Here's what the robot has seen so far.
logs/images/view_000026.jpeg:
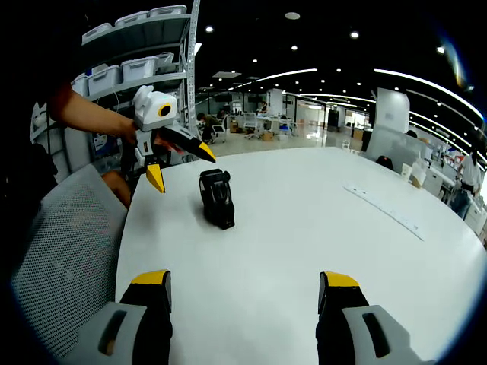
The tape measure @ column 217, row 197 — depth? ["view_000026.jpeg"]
275 mm
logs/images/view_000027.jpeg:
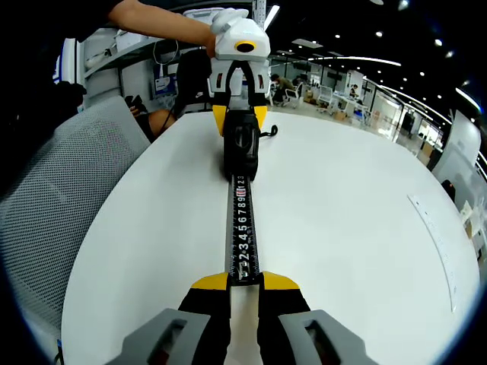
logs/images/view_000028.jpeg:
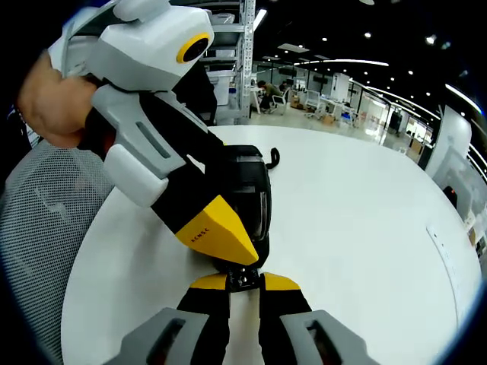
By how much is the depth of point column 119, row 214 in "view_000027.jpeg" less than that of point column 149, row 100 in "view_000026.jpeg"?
39 mm
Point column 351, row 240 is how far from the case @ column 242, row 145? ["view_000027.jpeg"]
176 mm
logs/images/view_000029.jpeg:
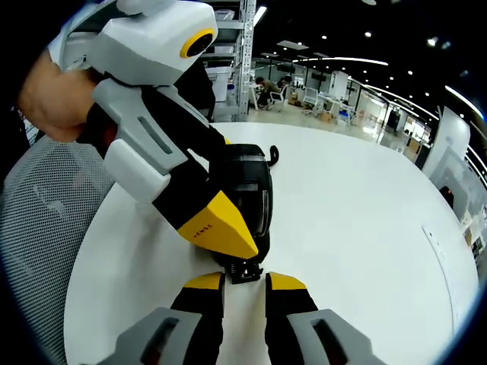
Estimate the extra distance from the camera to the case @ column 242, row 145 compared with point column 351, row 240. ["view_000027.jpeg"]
45 mm
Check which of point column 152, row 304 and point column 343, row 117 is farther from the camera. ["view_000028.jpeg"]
Point column 343, row 117
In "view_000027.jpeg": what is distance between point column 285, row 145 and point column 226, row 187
176 mm
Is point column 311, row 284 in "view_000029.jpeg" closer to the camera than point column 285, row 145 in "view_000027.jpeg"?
Yes
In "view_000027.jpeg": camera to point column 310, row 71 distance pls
3932 mm
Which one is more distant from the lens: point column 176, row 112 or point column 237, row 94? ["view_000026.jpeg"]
Point column 237, row 94
